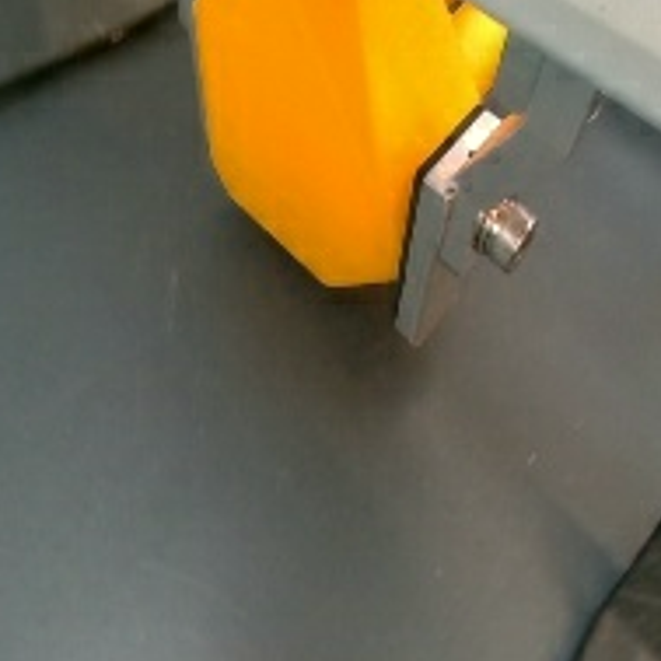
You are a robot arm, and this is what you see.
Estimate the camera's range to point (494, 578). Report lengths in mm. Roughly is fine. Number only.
122
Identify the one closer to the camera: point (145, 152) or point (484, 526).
point (484, 526)
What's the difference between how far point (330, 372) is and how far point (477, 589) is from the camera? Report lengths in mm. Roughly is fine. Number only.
22
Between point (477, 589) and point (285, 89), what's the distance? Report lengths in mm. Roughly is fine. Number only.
92
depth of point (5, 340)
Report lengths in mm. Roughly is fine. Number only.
138
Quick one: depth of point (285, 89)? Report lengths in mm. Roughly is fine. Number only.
120
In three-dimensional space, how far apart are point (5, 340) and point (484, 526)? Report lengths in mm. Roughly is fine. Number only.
125
